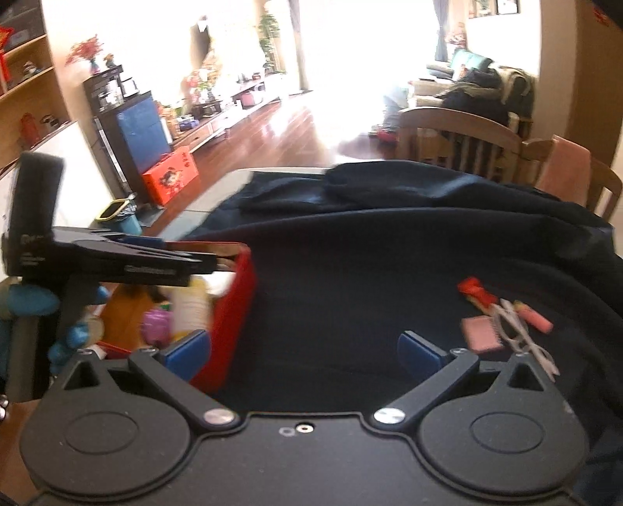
1. The point at (229,355) — depth? Reply in plain English.
The point at (229,355) appears at a camera distance of 292 millimeters.
2. Camera-to-point at (549,313) range? Reply in plain English.
In this image, the depth of the point at (549,313) is roughly 266 millimeters.
3. How far does the camera sit from the point at (529,280)? Reply in plain English.
Relative to the camera, the point at (529,280) sits at a depth of 304 millimeters.
4. Next, the distance between the point at (549,313) and the point at (529,280). Reply in plain English.
The 3D distance between the point at (549,313) and the point at (529,280) comes to 57 millimeters.
5. Who's farther from the camera here, the point at (462,345) or the point at (273,63)? Reply in plain English.
As for the point at (462,345) and the point at (273,63), the farther away is the point at (273,63).
6. Less than 600 millimeters from the camera: is that where the point at (447,206) is? Reply YES or NO.
YES
7. depth of the point at (199,308)
Reply in plain English.
From where the picture was taken, the point at (199,308) is about 281 millimeters away.
